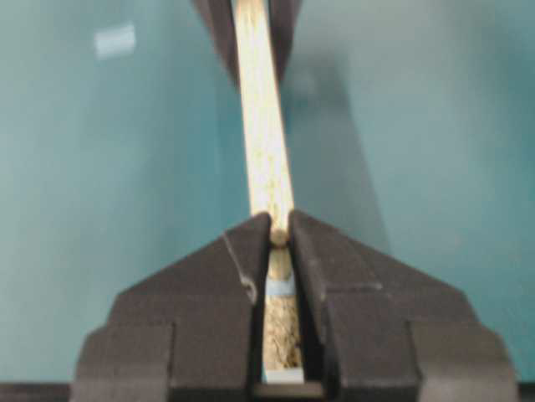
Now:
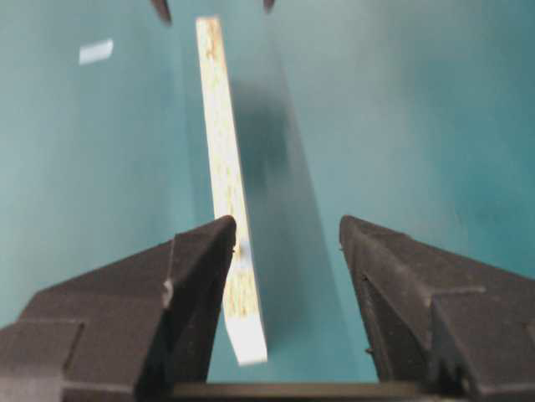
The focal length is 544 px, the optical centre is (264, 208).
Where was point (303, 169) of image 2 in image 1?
[355, 144]
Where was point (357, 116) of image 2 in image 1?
[423, 79]
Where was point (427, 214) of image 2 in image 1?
[528, 204]
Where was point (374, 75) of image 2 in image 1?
[442, 30]
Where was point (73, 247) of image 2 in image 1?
[52, 241]
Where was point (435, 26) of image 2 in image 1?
out of view
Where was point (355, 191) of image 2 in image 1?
[427, 172]
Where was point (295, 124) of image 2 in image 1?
[343, 88]
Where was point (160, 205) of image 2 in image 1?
[168, 189]
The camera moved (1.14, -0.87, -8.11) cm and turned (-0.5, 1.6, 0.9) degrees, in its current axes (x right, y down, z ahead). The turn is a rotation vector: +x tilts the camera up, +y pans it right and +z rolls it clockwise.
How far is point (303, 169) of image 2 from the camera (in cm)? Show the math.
Same point in image 1: (355, 144)
Lens distortion: small
Without the rotation = (355, 144) rotated by (0.5, -1.6, -0.9) degrees = (338, 138)
Disparity in x = 338 - 303 = 35 px
Pixels from centre = 338 - 264 = 74 px
Depth = (focal length × move right - pixels from centre × move ahead) / disparity = (544 × 1.14 - 74 × (-8.11)) / 35 = (620.16 - (-600.14)) / 35 = 1220.3 / 35 = 34.9 cm
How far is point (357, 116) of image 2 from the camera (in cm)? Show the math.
Same point in image 1: (423, 79)
Lens distortion: small
Without the rotation = (423, 79) rotated by (0.5, -1.6, -0.9) degrees = (405, 73)
Disparity in x = 405 - 357 = 48 px
Pixels from centre = 405 - 264 = 141 px
Depth = (focal length × move right - pixels from centre × move ahead) / disparity = (544 × 1.14 - 141 × (-8.11)) / 48 = (620.16 - (-1143.51)) / 48 = 1763.67 / 48 = 36.7 cm
